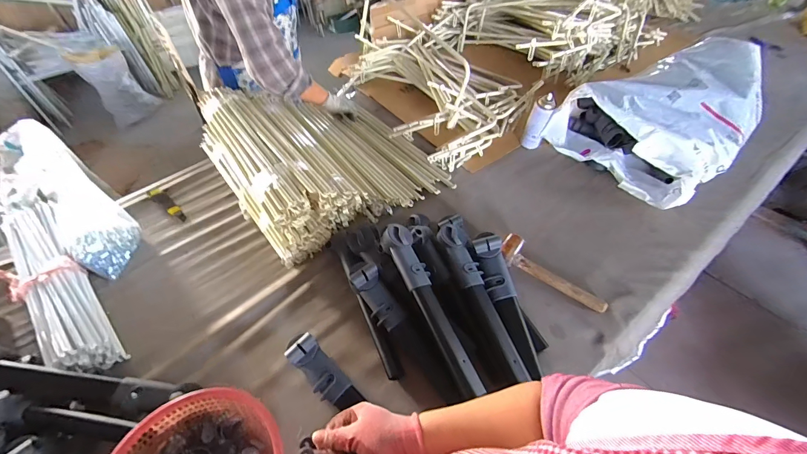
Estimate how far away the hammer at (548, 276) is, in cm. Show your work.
Opposite edges: (504, 238), (603, 313)
Physical size parallel to the image plane ≈ 28.6 cm
Size in pixels = √((603 - 504)² + (313 - 238)²) = 124 px
Focal length ≈ 340 px
Depth = focal length × physical size / size in pixels = 340 × 28.6 / 124 = 78.4 cm
